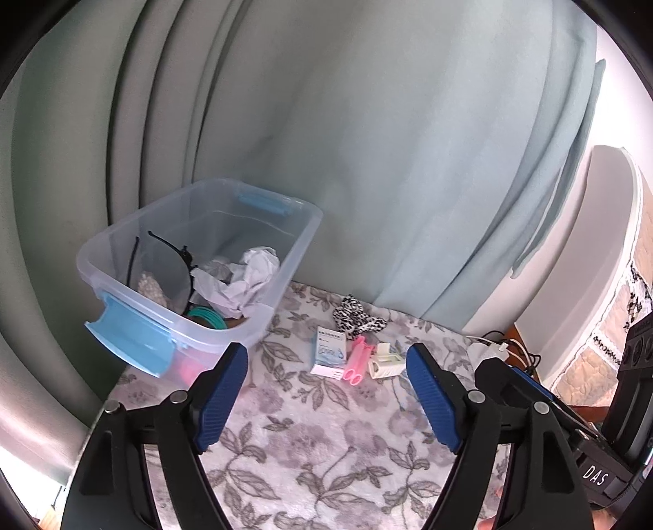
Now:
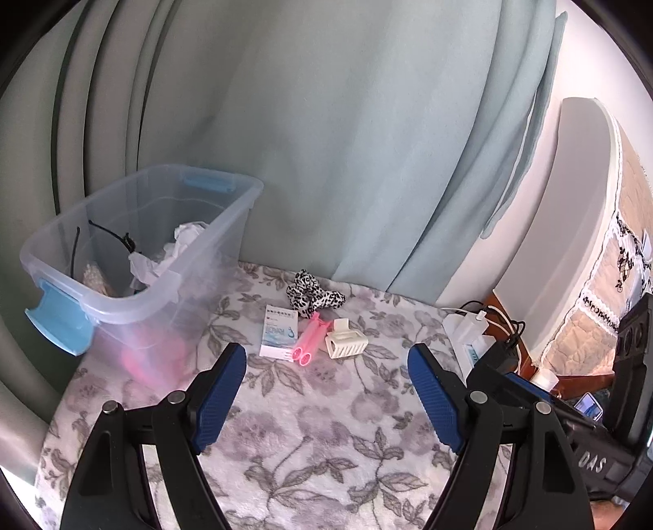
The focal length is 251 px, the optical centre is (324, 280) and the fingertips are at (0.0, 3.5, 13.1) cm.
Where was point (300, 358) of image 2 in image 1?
[351, 378]
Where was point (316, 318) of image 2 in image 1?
[361, 341]
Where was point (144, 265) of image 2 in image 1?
[210, 283]
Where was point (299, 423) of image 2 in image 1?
[345, 435]
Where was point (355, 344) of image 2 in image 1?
[395, 367]
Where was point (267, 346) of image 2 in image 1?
[320, 366]
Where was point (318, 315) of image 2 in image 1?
[364, 338]
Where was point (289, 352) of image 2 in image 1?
[339, 372]
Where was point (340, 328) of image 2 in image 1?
[382, 352]
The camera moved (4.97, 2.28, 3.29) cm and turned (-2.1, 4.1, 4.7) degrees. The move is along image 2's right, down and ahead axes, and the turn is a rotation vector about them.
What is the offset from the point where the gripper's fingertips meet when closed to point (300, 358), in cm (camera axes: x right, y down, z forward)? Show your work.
Match in image 1: (351, 378)
Lens distortion: too large to triangulate
Depth: about 27.5 cm
Right of the camera: about -2.7 cm
Down from the camera: about 8.9 cm
Offset = (right, down, depth) - fingertips = (-2.7, 8.9, 27.5) - (0.0, 3.5, 13.1) = (-2.7, 5.4, 14.4) cm
Is that point where the fingertips would close? no
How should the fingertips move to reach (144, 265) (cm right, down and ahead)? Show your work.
Match in image 1: (210, 283)
Lens distortion: too large to triangulate
Depth: about 22.7 cm
Right of the camera: about -20.1 cm
Down from the camera: about -1.7 cm
Offset = (right, down, depth) - fingertips = (-20.1, -1.7, 22.7) - (0.0, 3.5, 13.1) = (-20.1, -5.2, 9.6) cm
Is that point where the fingertips would close? no
